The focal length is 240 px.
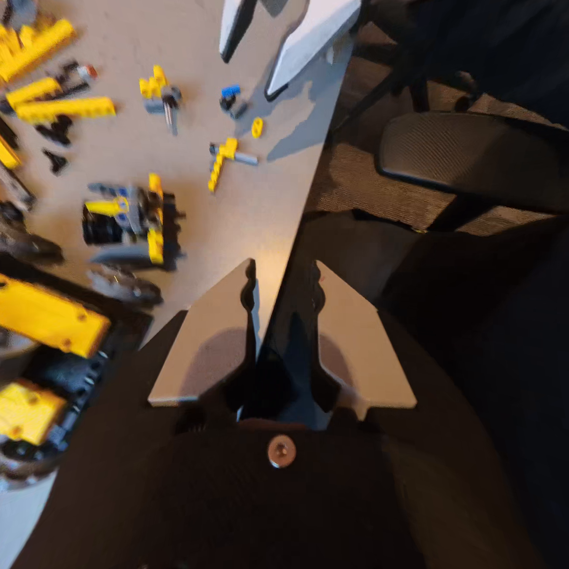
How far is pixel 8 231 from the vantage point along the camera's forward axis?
147 millimetres

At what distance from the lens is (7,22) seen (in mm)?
202

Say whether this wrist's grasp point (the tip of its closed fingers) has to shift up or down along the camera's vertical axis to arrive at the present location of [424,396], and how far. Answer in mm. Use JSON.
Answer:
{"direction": "down", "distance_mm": 45}

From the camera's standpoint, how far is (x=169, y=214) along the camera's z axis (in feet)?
0.618

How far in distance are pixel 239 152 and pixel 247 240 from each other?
78 millimetres

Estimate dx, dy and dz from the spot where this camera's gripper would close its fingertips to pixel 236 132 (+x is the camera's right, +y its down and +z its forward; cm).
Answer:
(-4.0, -11.5, 5.1)

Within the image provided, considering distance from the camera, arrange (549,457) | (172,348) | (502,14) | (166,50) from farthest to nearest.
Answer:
(166,50), (502,14), (549,457), (172,348)

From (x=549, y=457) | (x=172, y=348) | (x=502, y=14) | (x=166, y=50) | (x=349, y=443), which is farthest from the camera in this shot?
(x=166, y=50)

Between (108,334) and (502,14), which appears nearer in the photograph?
(108,334)

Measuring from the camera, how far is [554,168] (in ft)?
0.828

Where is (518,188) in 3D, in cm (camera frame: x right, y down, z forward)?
(24.4, -10.1, 25.0)

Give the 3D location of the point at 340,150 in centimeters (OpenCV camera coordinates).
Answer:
(22.6, -53.8, 95.7)

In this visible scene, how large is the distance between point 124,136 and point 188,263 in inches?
4.75

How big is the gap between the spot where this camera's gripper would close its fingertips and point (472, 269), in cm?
17.3

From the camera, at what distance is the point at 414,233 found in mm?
315

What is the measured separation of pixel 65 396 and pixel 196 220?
138 millimetres

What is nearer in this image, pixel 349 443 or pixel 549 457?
pixel 349 443

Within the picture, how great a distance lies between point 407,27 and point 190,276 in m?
0.789

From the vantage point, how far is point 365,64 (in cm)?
102.4

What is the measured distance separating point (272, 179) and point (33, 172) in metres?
0.187

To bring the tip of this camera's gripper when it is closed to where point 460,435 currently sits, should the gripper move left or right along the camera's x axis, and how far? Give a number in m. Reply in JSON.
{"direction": "right", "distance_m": 0.042}

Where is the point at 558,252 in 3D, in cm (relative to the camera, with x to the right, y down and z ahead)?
(18.4, -2.1, 16.0)

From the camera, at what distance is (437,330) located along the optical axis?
0.193m

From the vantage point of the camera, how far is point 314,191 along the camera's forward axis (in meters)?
0.928

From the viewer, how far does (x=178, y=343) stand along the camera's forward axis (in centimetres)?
8.0

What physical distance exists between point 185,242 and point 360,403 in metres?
0.170

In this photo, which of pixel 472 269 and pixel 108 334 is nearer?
pixel 108 334
